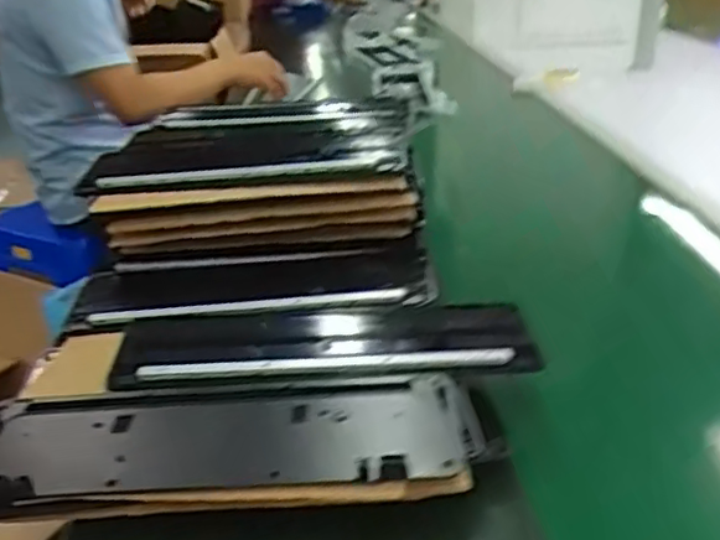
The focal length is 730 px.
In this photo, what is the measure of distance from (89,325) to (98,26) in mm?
686

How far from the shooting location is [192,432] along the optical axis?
53.7 cm

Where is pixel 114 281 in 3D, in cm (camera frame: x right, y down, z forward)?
(-26.3, 1.3, 78.1)

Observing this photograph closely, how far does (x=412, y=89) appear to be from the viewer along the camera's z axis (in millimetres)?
1803

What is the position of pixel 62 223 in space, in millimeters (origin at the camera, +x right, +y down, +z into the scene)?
(-615, -96, 1505)

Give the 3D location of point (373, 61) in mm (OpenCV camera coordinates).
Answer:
(39, -599, 2088)

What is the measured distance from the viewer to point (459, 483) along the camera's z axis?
0.508m

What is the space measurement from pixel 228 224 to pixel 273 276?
0.251 feet

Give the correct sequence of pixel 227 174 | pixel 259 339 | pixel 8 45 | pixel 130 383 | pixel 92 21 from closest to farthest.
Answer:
1. pixel 130 383
2. pixel 259 339
3. pixel 227 174
4. pixel 92 21
5. pixel 8 45

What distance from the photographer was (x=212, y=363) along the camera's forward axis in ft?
1.935

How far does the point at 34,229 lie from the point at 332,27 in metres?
1.591

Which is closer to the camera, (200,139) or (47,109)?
(200,139)

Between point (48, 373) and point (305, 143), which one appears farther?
point (305, 143)

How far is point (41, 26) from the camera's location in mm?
1243

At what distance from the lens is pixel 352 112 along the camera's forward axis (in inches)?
40.30

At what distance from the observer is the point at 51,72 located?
134.4 cm

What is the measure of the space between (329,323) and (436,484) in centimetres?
21.0

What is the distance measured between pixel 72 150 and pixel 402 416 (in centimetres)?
111.6

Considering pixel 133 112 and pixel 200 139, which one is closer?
pixel 200 139

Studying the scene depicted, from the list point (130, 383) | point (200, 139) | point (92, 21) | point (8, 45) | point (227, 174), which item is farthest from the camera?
point (8, 45)

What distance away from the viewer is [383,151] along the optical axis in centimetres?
81.9

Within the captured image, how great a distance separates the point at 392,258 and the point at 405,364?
202 millimetres

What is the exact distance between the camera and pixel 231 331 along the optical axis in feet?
2.153
